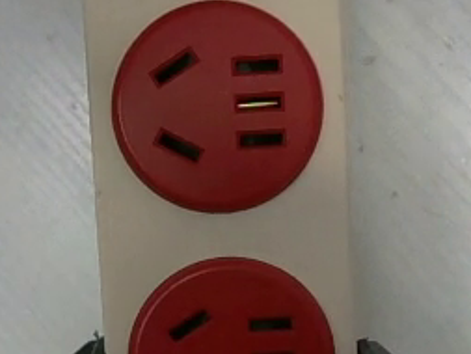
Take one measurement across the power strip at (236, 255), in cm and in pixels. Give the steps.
Real size ≈ 4.3 cm
Edge pixels: (101, 262), (348, 251)
Size in the image = √((348 − 101)² + (262 − 251)²) = 247 px
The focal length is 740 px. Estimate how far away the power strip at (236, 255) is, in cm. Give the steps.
Depth = focal length × real size ÷ size in the image = 740 × 4.3 ÷ 247 = 12.9 cm
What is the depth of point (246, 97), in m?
0.124
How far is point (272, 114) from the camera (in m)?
0.123
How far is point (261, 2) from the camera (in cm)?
12.3
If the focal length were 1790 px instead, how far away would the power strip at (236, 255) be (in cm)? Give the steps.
Depth = focal length × real size ÷ size in the image = 1790 × 4.3 ÷ 247 = 31.2 cm
